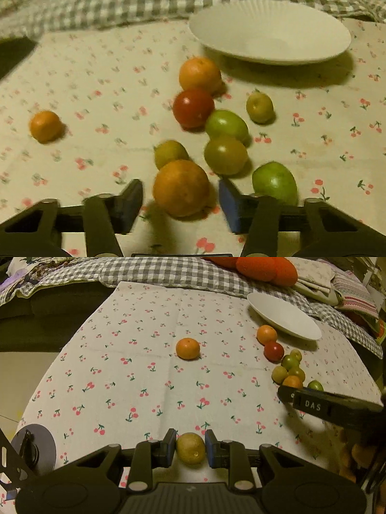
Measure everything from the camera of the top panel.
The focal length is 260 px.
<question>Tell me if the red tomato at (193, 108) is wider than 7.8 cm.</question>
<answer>No</answer>
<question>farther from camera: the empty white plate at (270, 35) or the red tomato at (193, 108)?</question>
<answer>The empty white plate</answer>
